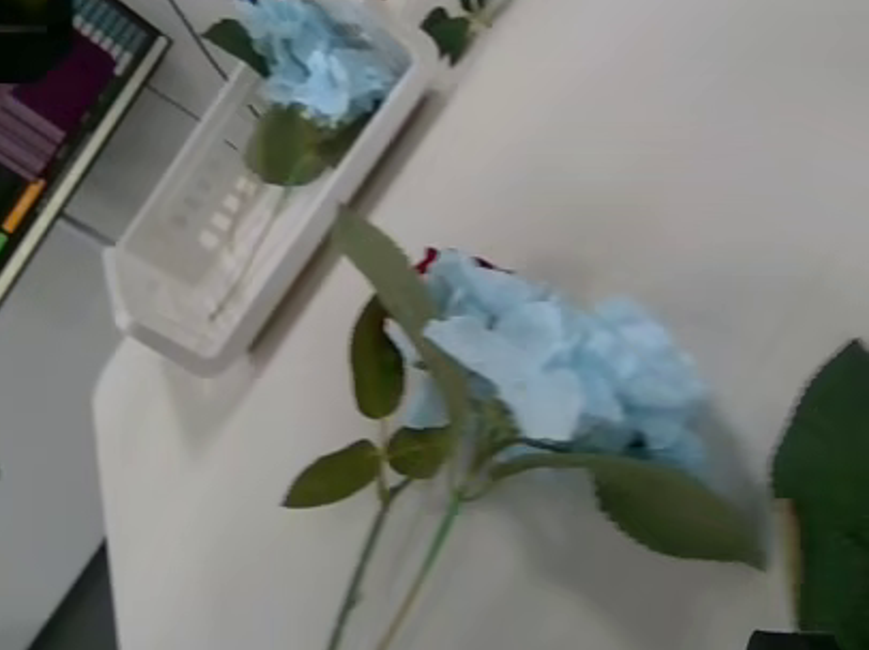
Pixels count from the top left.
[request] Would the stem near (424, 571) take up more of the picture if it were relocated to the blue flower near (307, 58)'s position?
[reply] No
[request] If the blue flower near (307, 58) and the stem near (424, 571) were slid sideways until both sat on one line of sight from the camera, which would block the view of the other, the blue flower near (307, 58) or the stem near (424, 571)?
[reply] The stem
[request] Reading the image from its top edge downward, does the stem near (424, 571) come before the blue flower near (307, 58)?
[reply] No
